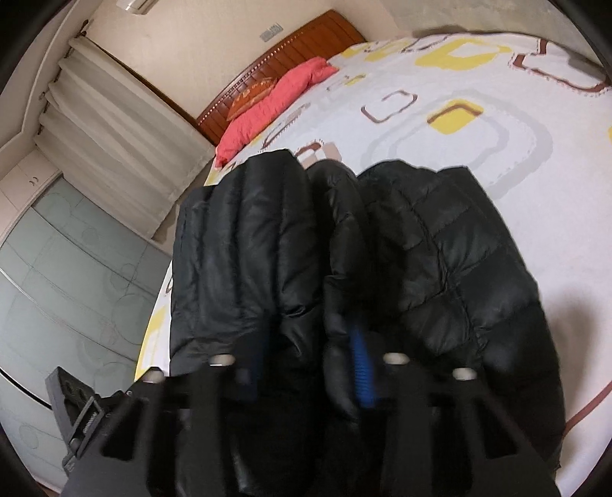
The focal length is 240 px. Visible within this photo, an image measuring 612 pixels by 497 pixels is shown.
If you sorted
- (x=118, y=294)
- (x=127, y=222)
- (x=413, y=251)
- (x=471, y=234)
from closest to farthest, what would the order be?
(x=471, y=234) → (x=413, y=251) → (x=118, y=294) → (x=127, y=222)

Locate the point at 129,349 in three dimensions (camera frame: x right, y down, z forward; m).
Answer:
(-1.532, 0.780, 1.463)

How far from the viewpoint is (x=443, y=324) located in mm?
106

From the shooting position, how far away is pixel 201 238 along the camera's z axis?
5.50 inches

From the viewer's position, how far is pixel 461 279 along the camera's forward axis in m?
0.11

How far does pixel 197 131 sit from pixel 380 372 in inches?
71.78

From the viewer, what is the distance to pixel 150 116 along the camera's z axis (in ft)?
4.07

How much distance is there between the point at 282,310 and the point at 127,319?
2.22 meters

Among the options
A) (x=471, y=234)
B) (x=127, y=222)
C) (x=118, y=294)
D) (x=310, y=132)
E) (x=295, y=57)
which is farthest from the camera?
(x=127, y=222)

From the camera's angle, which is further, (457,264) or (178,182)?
(178,182)

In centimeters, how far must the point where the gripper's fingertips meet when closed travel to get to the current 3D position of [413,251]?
7.7

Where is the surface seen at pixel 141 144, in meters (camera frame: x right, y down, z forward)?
(-1.336, -0.908, 1.360)

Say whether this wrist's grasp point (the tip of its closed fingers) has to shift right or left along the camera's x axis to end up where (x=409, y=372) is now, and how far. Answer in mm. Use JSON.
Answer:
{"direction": "right", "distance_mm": 32}

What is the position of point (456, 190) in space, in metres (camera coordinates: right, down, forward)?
(0.103, -0.047, 0.138)

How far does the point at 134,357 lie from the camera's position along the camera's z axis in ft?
4.79

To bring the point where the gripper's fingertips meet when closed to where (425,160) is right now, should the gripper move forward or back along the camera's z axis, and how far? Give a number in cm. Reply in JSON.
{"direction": "forward", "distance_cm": 10.3}

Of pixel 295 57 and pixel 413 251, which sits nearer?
pixel 413 251

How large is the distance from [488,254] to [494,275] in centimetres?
1.4

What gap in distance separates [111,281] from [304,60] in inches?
93.67

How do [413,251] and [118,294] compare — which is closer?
[413,251]

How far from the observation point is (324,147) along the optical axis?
0.42 m

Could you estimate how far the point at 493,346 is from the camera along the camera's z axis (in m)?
0.08

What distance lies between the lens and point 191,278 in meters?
0.14

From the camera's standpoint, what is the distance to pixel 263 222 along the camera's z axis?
0.12m

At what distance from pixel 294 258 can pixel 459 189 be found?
128 millimetres

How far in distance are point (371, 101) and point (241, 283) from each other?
48.9 cm

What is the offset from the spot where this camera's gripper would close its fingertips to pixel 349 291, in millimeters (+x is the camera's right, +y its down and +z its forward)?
(19, -20, -12)
